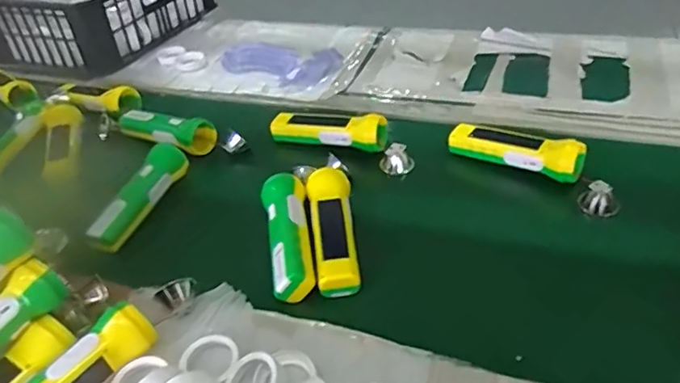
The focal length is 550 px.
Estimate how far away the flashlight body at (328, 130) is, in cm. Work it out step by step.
Edge pixels: (269, 132), (387, 133)
True size: about 16.4 cm
Apparent size = sqrt((387 - 269)^2 + (133 - 132)^2) = 118 px
Depth = focal length * true size / apparent size = 550 * 16.4 / 118 = 76.4 cm
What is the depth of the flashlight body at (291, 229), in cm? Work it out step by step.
Edge pixels: (281, 172), (295, 303)
True size: about 14.4 cm
Apparent size = sqrt((295 - 281)^2 + (303 - 172)^2) = 132 px
Depth = focal length * true size / apparent size = 550 * 14.4 / 132 = 60.0 cm
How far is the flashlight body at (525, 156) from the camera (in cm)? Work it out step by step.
Edge pixels: (447, 144), (584, 164)
True size: about 17.7 cm
Apparent size = sqrt((584 - 447)^2 + (164 - 144)^2) = 138 px
Depth = focal length * true size / apparent size = 550 * 17.7 / 138 = 70.5 cm
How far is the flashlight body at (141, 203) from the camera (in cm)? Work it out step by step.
Edge pixels: (178, 149), (95, 248)
True size: about 16.1 cm
Apparent size = sqrt((178 - 95)^2 + (248 - 149)^2) = 129 px
Depth = focal length * true size / apparent size = 550 * 16.1 / 129 = 68.6 cm
